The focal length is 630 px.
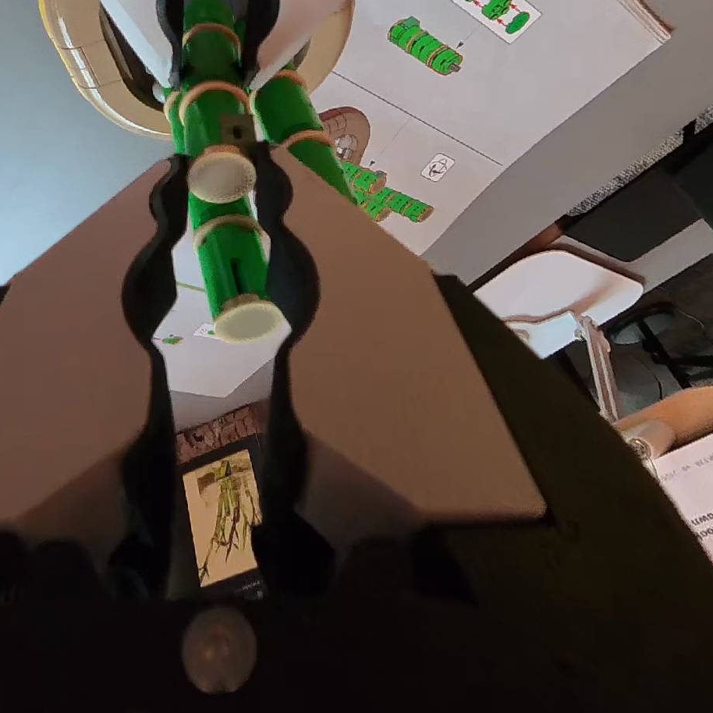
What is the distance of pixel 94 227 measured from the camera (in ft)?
0.321

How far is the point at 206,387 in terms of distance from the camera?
50.3cm

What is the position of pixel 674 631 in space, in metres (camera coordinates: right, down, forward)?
(0.026, 0.022, 0.068)

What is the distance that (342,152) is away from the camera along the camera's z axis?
310 mm

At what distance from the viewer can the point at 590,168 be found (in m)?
0.400

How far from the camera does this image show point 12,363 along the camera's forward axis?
7.6cm

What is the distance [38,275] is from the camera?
89 mm

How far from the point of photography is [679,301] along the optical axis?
2.556 metres

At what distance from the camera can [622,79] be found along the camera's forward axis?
0.337 metres

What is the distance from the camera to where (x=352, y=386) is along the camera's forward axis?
8.2 cm
